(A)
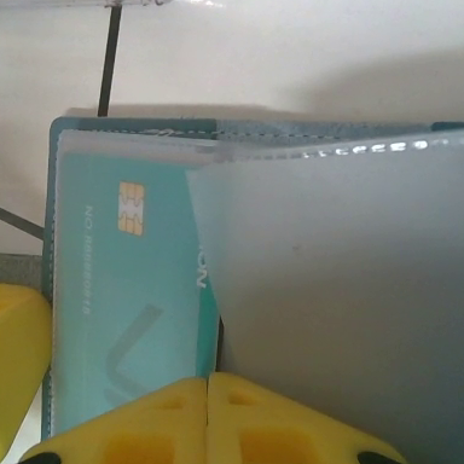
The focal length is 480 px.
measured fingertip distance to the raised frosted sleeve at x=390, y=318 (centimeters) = 4.0
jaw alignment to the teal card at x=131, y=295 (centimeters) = left by 1.7 / up by 1.1
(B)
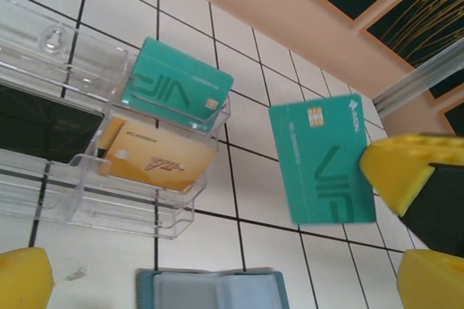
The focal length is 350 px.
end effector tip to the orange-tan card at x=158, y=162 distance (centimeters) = 20.5
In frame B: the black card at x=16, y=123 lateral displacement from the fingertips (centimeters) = left by 13.8
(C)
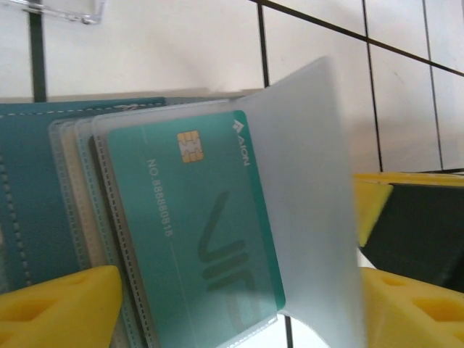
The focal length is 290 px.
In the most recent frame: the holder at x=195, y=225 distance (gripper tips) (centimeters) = 2.6
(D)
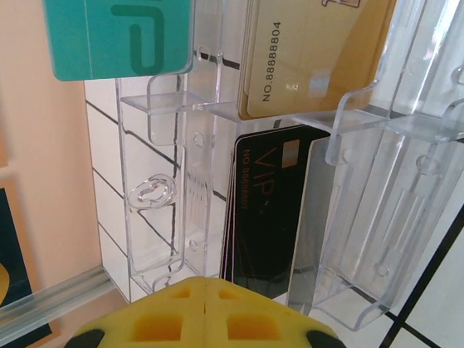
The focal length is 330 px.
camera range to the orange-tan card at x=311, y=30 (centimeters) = 10.4
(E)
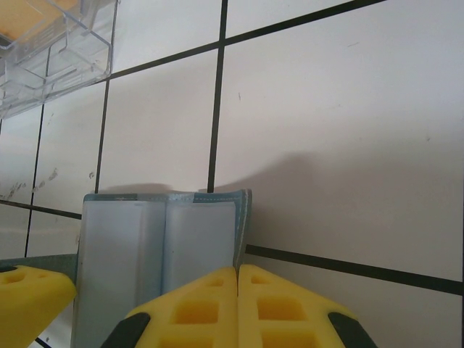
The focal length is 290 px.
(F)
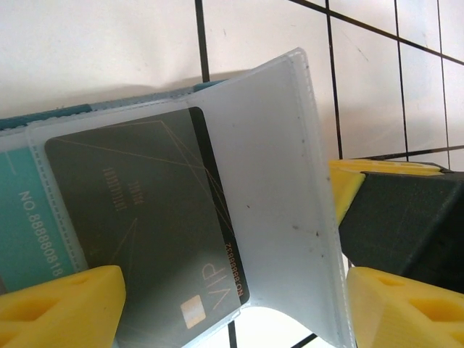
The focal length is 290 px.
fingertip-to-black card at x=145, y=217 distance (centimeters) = 3.8
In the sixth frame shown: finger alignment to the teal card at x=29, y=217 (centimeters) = left by 6.1 / up by 2.4
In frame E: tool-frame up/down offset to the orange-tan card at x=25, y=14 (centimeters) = up by 8.5
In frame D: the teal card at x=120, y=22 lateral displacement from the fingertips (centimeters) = left by 3.0
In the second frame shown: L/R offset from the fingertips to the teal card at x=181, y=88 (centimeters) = left by 3.4
